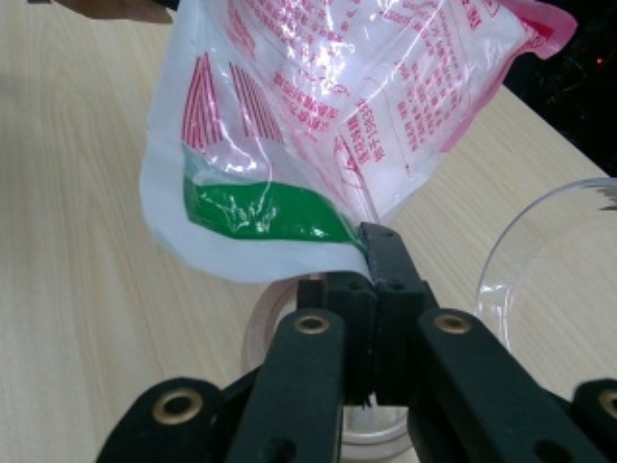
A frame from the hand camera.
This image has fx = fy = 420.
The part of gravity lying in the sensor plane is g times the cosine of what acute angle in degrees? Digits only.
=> 48
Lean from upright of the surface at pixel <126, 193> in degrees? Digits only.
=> 90
